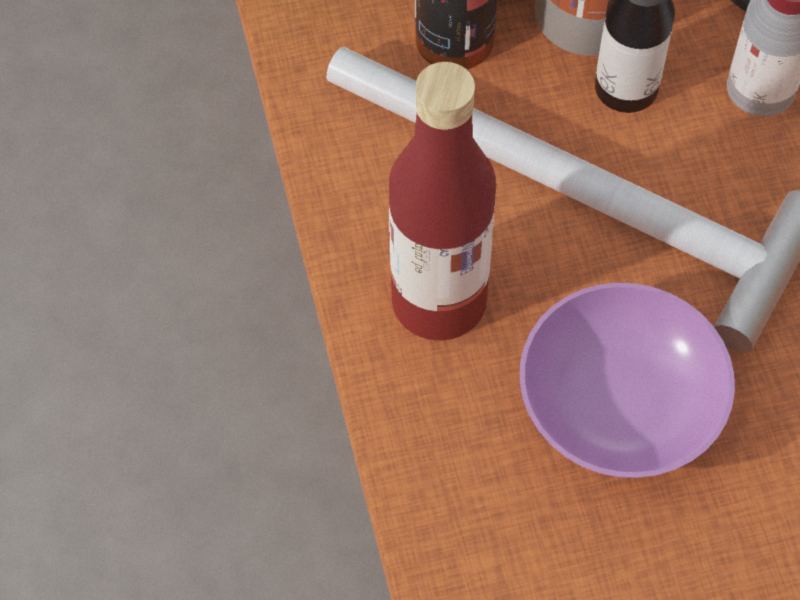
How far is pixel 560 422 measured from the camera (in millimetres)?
1032

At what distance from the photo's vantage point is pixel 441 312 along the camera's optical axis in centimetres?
103.4

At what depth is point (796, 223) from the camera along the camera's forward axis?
107.4cm

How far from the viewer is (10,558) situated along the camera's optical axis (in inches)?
69.76

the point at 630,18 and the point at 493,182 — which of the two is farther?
the point at 630,18

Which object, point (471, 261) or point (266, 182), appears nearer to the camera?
point (471, 261)

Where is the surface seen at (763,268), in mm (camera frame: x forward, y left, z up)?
(1060, -224, 19)

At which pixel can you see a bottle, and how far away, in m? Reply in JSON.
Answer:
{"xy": [441, 212], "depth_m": 0.938}

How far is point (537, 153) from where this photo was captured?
1.10 meters

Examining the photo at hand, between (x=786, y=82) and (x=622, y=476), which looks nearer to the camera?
(x=622, y=476)

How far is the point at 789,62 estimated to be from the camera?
109.0 cm

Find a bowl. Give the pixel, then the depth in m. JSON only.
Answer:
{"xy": [627, 380], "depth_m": 1.050}

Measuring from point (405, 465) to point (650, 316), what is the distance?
176mm

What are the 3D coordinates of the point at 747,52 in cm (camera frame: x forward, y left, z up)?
(109.9, -22.2, 15.8)

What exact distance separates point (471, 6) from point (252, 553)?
2.726ft

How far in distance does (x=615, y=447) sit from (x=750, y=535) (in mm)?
93

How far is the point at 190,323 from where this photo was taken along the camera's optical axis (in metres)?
1.90

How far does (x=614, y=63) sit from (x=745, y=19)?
0.283ft

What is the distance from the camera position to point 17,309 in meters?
1.91
